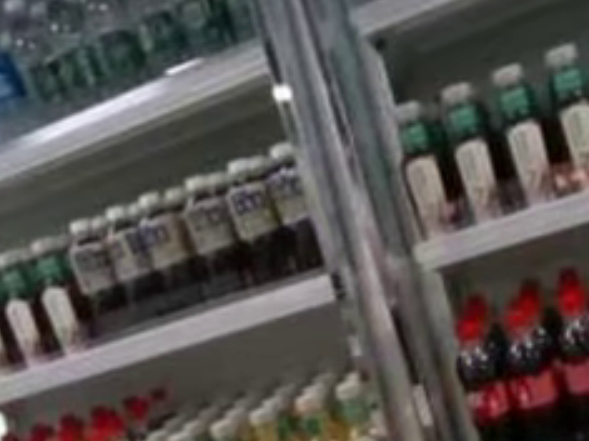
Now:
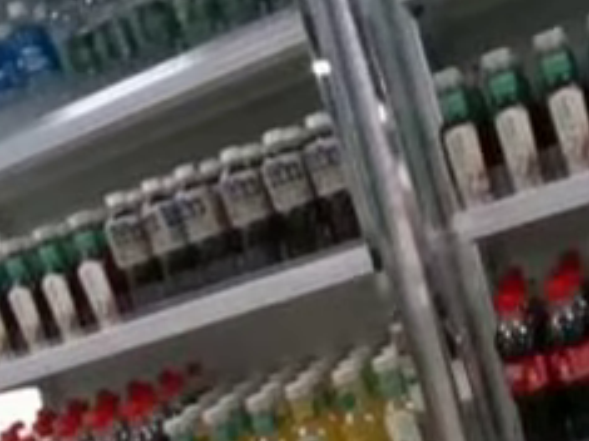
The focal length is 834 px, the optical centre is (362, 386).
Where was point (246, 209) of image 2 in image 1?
[211, 237]
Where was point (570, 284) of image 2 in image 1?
[529, 312]
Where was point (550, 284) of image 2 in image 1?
[510, 312]
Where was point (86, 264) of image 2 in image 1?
[50, 290]
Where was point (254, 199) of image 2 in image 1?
[218, 227]
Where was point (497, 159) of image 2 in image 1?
[458, 190]
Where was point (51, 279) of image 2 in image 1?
[15, 305]
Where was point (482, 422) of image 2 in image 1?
out of view
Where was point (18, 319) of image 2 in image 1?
out of view
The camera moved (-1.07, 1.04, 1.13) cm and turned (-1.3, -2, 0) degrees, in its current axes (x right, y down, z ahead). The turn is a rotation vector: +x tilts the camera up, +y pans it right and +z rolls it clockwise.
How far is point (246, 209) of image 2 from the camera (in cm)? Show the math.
In image 1: (211, 237)
Lens distortion: small
Without the rotation = (211, 237) rotated by (1.3, 2, 0) degrees = (240, 218)
Disparity in y = 218 − 209 = 9 px, too small to triangulate
Depth by eye ≈ 125.4 cm
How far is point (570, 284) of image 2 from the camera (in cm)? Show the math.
In image 1: (529, 312)
Lens distortion: small
Without the rotation = (529, 312) rotated by (1.3, 2, 0) degrees = (560, 292)
Disparity in x = 560 − 570 = -10 px
Pixels from centre = 560 − 362 = 198 px
Depth = (focal length × move right − pixels from centre × move ahead) ÷ disparity = (834 × (-1.07) − 198 × 1.13) ÷ (-10) = (-892.38 − 223.74) ÷ (-10) = -1116.12 ÷ (-10) = 111.6 cm
